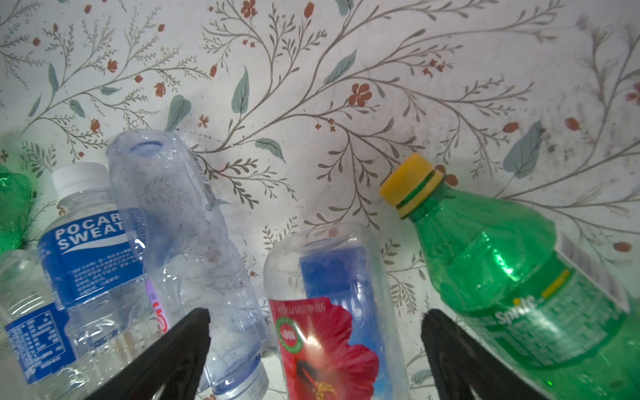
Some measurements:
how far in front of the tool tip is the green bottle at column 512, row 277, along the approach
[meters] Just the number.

0.008

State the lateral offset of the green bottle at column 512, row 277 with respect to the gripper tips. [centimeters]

8.1 right

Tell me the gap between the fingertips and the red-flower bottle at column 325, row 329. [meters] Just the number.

0.011

